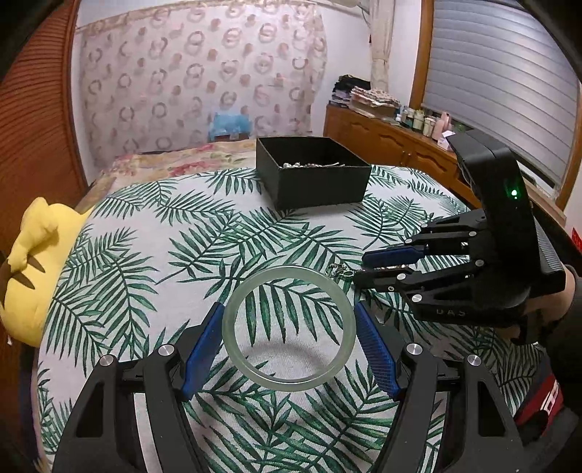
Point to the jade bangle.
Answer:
[287,328]

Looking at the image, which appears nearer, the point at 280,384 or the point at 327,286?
the point at 280,384

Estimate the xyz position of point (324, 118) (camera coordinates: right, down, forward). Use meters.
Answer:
(0.352, -1.361, 2.069)

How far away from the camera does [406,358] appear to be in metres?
0.07

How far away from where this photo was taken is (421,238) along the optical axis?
0.18 meters

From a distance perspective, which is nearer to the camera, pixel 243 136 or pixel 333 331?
pixel 333 331

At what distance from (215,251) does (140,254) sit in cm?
8.4

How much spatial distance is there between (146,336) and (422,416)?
0.18 m

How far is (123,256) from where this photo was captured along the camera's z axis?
0.628 ft

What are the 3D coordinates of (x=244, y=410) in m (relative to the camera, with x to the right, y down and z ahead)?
(-0.029, 0.104, 0.112)

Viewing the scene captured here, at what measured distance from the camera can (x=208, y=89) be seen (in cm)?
150.2

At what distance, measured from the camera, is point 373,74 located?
1.57m

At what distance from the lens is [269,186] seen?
28.1 centimetres

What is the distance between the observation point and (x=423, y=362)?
0.06 meters

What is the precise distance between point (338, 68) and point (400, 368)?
251.8cm

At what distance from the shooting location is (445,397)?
11.7 cm

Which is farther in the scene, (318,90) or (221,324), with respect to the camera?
(318,90)

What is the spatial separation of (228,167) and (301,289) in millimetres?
1014
